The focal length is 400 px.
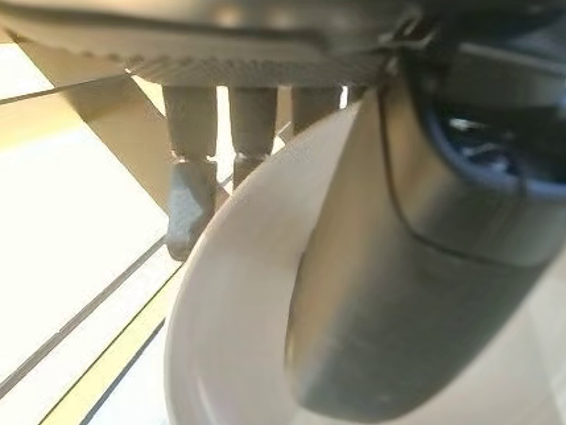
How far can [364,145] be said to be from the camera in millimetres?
67

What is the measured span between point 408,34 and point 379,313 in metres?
0.046

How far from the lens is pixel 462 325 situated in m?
0.071

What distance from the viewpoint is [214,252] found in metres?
0.106

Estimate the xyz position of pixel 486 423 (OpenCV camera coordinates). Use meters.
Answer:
(0.077, 0.080, 0.155)

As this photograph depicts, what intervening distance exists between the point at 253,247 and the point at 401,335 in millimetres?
49

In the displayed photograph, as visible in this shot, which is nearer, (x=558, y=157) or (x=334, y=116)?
(x=558, y=157)

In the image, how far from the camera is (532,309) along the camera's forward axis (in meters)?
0.148

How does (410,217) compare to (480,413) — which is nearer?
(410,217)

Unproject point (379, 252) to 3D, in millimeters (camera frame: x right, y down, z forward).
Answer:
(15, 7, 64)

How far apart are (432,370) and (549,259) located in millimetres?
32

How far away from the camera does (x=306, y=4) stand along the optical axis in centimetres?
5.0

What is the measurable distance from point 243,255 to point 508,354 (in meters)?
0.113

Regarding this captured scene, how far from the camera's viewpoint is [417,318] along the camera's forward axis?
0.231 feet

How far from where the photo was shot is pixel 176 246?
4.96 inches

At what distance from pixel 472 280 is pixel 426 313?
0.036 ft

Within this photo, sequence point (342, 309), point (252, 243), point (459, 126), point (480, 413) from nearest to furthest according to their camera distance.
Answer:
point (459, 126), point (342, 309), point (252, 243), point (480, 413)

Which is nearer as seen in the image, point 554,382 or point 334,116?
point 334,116

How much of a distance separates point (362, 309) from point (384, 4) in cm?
5.0

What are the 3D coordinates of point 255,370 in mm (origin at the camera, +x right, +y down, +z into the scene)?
(-9, 51, 132)

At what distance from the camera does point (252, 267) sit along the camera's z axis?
0.115 m

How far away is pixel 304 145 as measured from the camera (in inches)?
3.56

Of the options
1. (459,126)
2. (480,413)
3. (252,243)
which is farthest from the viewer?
(480,413)
